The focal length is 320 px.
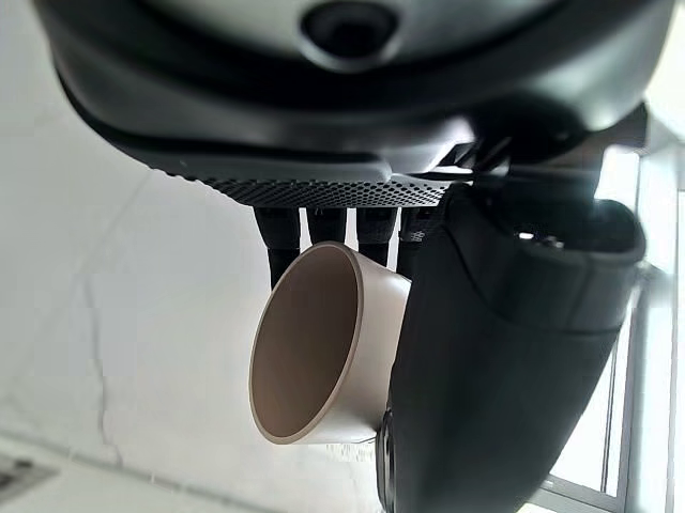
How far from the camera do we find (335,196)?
113mm

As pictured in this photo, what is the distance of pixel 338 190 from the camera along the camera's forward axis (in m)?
0.10

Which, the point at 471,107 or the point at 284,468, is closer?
the point at 471,107

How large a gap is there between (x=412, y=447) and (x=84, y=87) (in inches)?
3.47

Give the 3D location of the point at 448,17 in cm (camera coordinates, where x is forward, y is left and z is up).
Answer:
(3.9, -1.1, 3.0)

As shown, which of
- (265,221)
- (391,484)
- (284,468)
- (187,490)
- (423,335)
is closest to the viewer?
(423,335)

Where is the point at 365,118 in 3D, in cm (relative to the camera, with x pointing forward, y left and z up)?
(4.9, -0.1, 2.3)

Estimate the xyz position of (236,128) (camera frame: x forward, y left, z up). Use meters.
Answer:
(0.052, 0.020, 0.023)

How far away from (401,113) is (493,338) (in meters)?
0.04

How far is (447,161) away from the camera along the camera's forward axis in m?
0.06

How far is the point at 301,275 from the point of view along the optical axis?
0.13 m

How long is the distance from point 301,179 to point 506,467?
0.238 feet

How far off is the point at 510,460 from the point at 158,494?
1.926 ft

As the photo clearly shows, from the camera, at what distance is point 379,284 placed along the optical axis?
0.367ft

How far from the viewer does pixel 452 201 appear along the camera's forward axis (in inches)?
2.38

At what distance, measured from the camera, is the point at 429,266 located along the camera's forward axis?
63 mm

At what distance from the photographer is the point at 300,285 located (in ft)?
0.44

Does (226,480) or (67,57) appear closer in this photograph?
(67,57)

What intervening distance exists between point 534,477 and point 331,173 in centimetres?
7.4

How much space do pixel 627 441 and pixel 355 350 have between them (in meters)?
1.34

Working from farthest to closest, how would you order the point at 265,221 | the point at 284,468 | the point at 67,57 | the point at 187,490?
the point at 284,468 → the point at 187,490 → the point at 265,221 → the point at 67,57

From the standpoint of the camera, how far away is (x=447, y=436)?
0.212ft

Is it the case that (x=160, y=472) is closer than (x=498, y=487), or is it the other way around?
(x=498, y=487)
